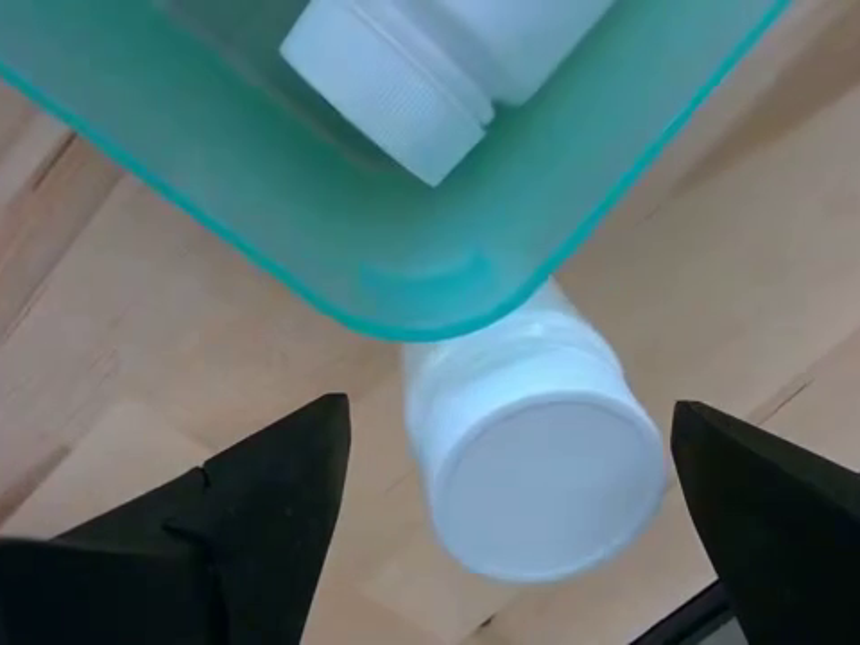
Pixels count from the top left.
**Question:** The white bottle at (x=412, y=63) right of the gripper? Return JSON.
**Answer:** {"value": false}

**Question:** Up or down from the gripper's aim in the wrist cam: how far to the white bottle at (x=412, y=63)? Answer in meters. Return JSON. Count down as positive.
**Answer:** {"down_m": -0.063}

